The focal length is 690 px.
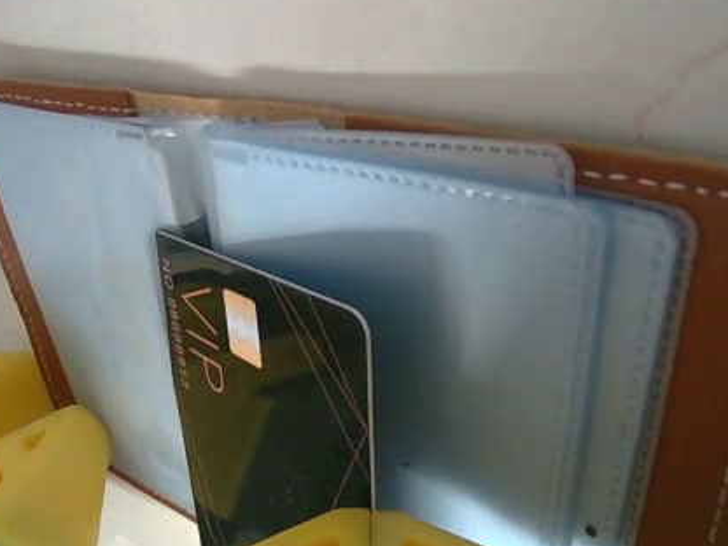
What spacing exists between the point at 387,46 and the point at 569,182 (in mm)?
32

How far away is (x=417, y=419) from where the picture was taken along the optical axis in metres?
0.099

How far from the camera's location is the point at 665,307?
2.86 inches

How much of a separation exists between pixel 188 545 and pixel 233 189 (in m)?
0.123

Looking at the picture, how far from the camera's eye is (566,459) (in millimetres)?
87

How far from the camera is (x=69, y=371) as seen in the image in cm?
16.4

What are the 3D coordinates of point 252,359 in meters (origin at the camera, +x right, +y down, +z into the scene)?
(-0.017, 0.013, 0.105)

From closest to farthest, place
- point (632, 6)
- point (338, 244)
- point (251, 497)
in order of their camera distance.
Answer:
point (632, 6) → point (338, 244) → point (251, 497)

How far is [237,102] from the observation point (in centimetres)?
10.6

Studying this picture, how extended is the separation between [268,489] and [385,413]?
2.7 cm

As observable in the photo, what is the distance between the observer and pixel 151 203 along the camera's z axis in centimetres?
11.1

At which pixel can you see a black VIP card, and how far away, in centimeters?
(272, 385), 10.4 centimeters

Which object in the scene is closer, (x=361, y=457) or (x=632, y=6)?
(x=632, y=6)

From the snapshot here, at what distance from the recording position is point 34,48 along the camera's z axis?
0.134 meters

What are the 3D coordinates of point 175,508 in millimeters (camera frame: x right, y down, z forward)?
(-46, 57, 165)

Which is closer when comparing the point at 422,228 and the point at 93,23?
the point at 422,228

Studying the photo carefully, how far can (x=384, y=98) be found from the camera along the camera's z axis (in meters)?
0.093
